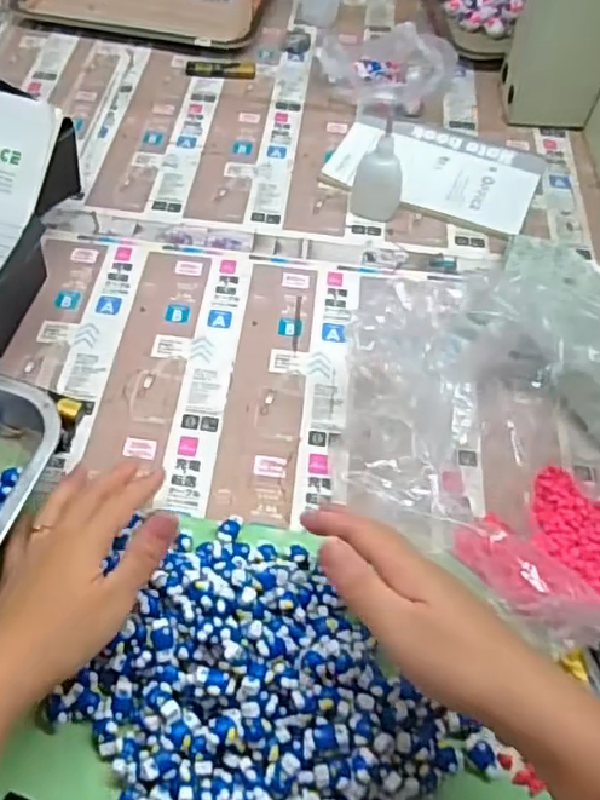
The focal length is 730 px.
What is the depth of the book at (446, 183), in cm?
71.9
